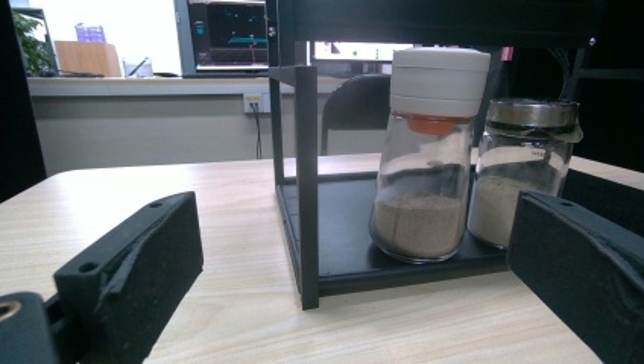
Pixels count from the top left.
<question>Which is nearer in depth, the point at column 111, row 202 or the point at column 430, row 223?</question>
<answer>point at column 430, row 223</answer>
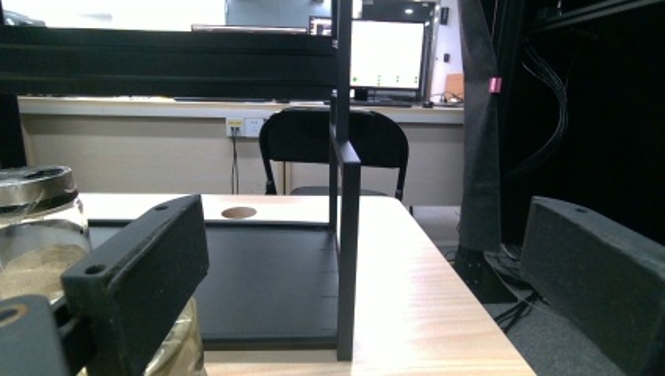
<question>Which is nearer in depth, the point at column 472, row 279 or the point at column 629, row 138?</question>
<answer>point at column 629, row 138</answer>
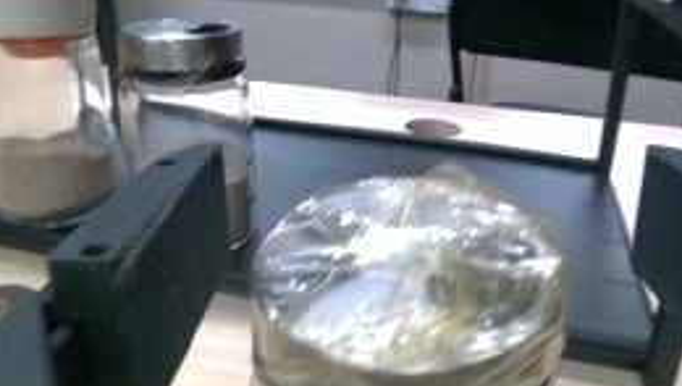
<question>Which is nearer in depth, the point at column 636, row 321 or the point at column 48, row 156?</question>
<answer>point at column 636, row 321</answer>
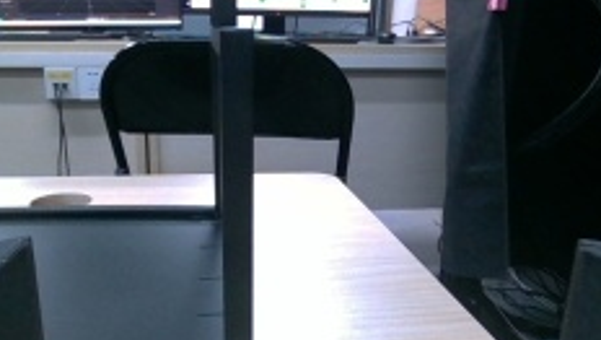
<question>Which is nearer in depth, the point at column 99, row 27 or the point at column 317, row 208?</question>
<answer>point at column 317, row 208</answer>
